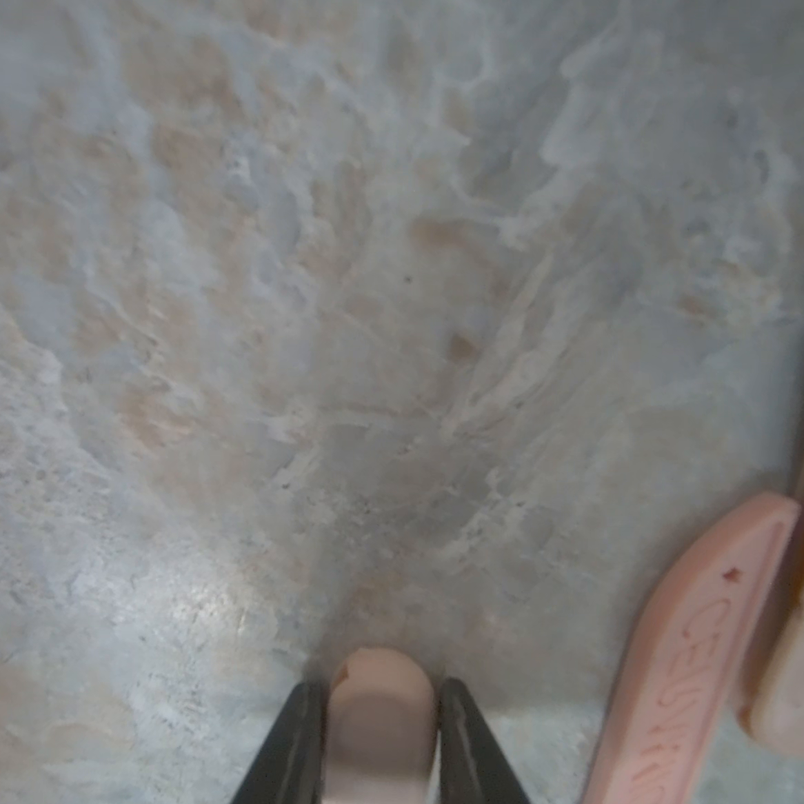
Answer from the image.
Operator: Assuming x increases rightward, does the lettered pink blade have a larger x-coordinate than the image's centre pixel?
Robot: yes
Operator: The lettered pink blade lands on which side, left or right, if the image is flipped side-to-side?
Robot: left
